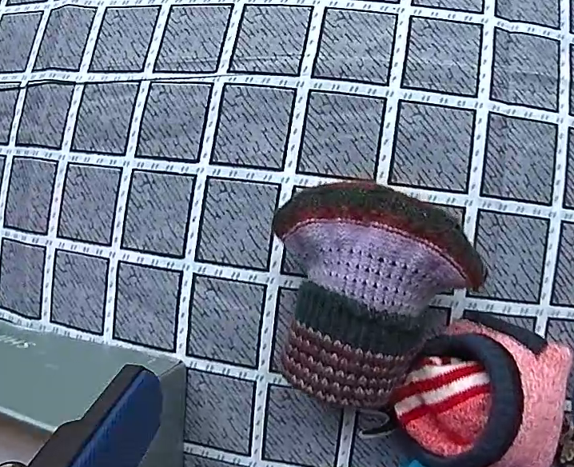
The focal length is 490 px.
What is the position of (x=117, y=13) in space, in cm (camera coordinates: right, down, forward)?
(-9.3, -11.4, 23.0)

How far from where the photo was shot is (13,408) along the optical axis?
124mm

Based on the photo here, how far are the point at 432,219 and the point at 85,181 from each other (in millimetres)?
167

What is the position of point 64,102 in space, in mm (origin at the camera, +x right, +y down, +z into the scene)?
(-118, -66, 231)

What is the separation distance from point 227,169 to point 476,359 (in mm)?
131

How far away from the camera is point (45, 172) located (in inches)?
9.03

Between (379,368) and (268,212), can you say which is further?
(268,212)

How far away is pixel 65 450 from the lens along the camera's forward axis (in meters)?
0.081

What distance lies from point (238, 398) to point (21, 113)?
0.187 metres

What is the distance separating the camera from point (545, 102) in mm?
192

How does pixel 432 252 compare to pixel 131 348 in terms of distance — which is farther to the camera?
pixel 131 348

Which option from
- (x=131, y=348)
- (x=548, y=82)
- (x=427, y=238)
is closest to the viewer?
(x=427, y=238)

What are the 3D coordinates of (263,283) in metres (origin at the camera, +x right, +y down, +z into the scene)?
(-0.010, 0.021, 0.210)

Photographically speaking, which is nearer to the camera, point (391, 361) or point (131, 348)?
point (391, 361)

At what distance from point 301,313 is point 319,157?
75mm

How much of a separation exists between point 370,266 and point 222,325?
0.280 feet

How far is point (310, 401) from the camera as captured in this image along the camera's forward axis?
205 millimetres

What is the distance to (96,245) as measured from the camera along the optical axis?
0.742 feet

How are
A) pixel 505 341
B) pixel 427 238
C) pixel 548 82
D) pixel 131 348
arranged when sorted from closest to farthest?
pixel 427 238 < pixel 505 341 < pixel 548 82 < pixel 131 348

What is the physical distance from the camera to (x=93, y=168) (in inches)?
8.99

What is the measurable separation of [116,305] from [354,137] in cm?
13.5

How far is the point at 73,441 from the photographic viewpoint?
84mm

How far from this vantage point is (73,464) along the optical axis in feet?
0.257
